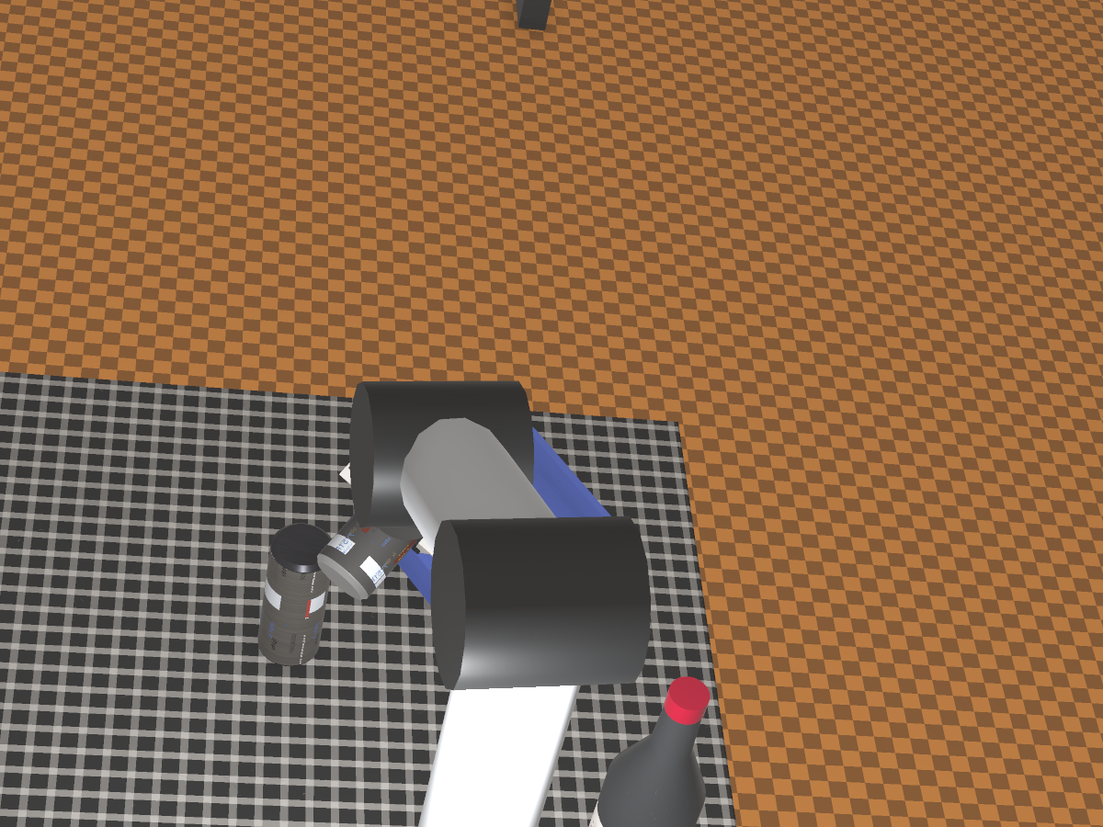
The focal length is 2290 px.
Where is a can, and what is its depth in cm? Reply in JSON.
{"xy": [293, 595], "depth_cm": 189.4}
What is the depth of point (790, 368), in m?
3.70
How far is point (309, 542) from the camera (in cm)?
189.0
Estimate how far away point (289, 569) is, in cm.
187.2
